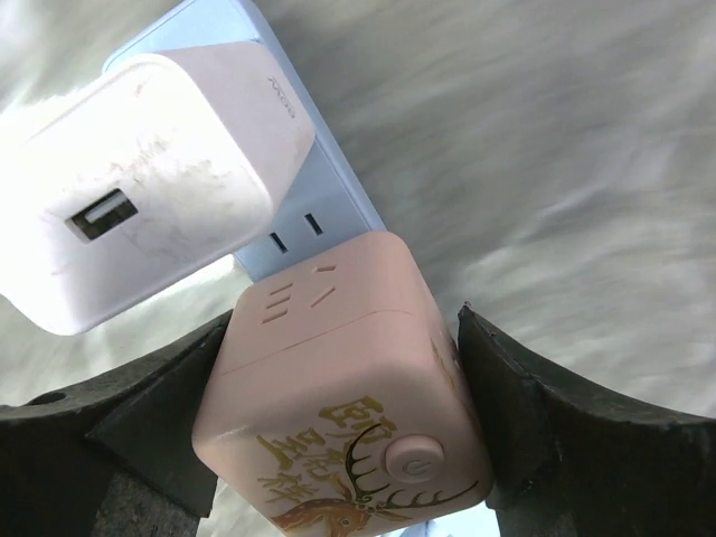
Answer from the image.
**In image coordinates where x increases rightward, what sign, positive or negative, does the horizontal displacement from the white USB charger at <158, 180> to the pink cube plug at <348, 382> have?**
positive

**If the camera moved only as far as the pale blue socket strip at <332, 190> is away, would it still fall short of the white USB charger at <158, 180>?**
no

**If you cut the photo vertically between the white USB charger at <158, 180> and the pink cube plug at <348, 382>, would the pink cube plug at <348, 382> be on the right-hand piece?**
yes

**Once the picture is rotated 180 degrees, which would have the larger top-origin y pixel value, the pink cube plug at <348, 382> or the white USB charger at <158, 180>?**
the white USB charger

**Would an on-camera flash light the pale blue socket strip at <332, 190> more strongly than the white USB charger at <158, 180>?**
no

